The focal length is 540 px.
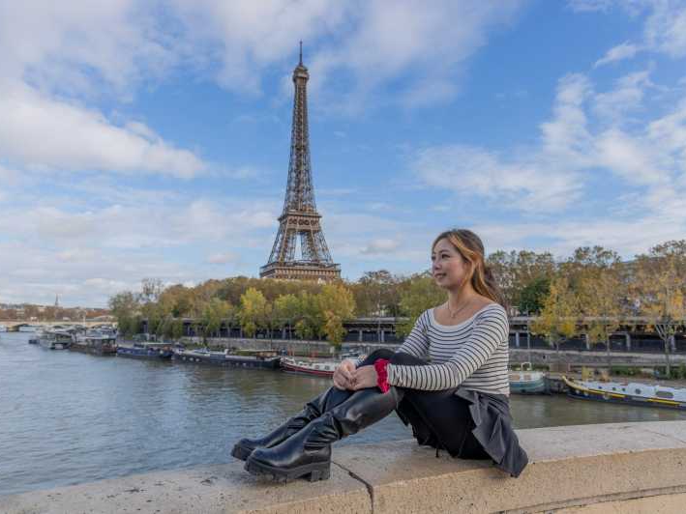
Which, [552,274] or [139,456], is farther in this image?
[552,274]

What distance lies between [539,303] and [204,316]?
36198 millimetres

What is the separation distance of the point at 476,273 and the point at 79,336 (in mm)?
77160

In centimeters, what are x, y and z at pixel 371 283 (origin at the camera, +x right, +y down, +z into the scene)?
(298, 284, 5732)

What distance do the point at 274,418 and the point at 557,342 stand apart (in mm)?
21270

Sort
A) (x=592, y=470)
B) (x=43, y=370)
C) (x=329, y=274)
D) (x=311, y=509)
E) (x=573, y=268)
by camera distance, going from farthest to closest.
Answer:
1. (x=329, y=274)
2. (x=573, y=268)
3. (x=43, y=370)
4. (x=592, y=470)
5. (x=311, y=509)

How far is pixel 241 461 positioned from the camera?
2569 mm

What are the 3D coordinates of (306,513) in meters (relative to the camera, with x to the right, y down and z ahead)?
(-0.14, 0.99, 2.07)

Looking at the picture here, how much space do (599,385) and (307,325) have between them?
94.1 feet

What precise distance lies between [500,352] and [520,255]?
47.2 metres

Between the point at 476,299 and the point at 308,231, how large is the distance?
2669 inches

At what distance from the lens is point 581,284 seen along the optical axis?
37.9 meters

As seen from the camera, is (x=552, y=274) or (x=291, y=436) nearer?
(x=291, y=436)

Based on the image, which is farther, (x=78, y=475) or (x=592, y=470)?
(x=78, y=475)

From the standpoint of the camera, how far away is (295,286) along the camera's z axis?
61251mm

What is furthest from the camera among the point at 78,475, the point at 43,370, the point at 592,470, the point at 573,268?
the point at 573,268

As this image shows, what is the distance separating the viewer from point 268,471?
2219mm

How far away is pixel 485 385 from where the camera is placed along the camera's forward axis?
2.78 metres

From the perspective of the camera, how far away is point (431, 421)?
101 inches

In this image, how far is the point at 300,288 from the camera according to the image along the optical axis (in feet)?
200

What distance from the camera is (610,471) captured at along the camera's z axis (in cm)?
267

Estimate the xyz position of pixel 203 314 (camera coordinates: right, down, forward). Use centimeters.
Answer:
(-1596, 659, 6114)

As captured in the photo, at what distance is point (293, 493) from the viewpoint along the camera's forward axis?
2.14 metres
